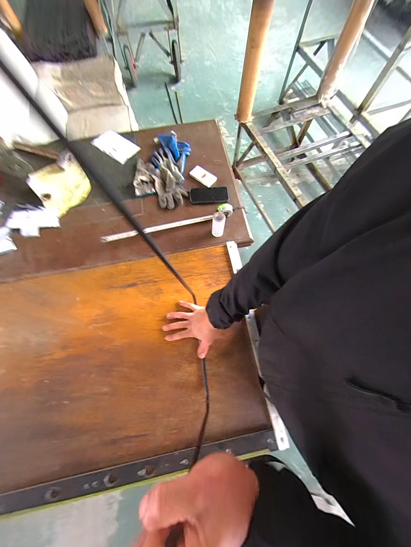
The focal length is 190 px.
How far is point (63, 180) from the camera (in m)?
0.807
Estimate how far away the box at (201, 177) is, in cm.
82.0
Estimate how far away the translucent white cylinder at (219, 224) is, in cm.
69.8
